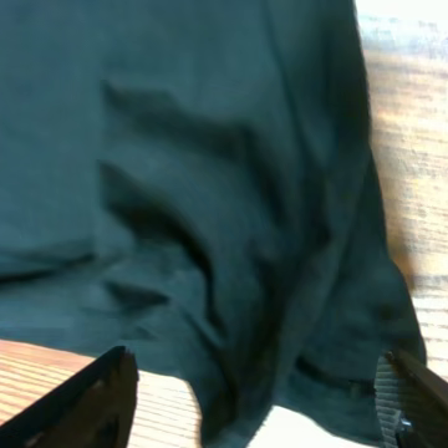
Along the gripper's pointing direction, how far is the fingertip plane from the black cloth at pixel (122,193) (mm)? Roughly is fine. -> ~109 millimetres.
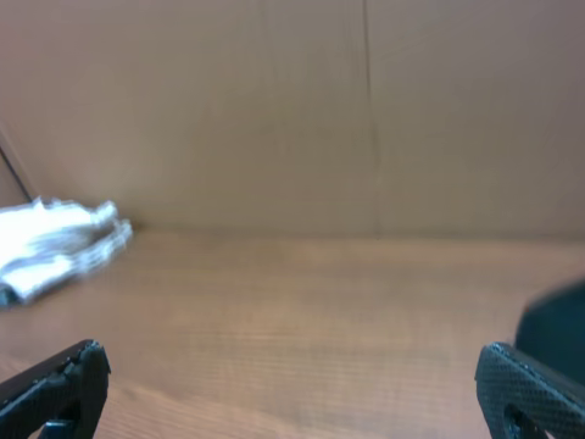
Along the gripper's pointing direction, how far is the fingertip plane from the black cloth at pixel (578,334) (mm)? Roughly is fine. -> ~244 millimetres.
